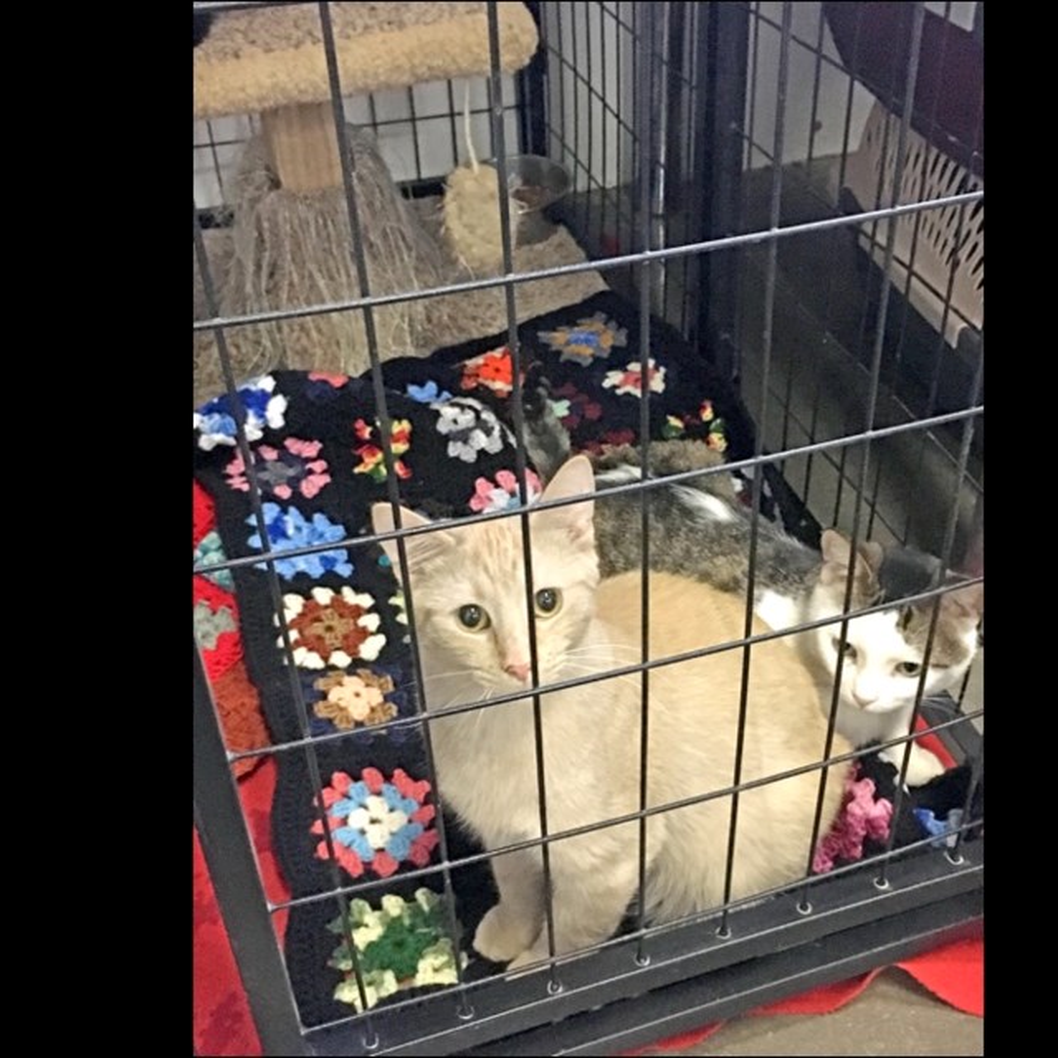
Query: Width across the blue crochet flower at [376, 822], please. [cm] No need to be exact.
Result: 9
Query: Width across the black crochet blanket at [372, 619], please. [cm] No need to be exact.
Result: 67
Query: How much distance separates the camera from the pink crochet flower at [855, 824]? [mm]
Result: 1249
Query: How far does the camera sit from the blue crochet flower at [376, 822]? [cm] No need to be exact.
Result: 127
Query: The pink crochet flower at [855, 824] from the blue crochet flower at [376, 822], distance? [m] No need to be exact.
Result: 0.35
